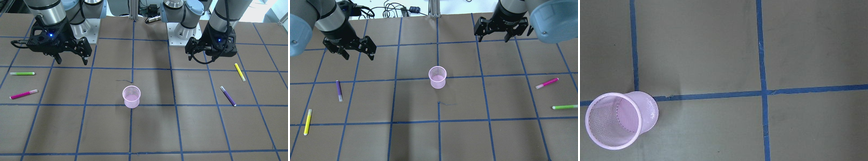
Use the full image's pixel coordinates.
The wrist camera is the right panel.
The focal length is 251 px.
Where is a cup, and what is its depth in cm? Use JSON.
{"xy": [615, 121], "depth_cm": 47.2}
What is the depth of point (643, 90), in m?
0.49
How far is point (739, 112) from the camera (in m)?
0.48
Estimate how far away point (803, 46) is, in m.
0.48
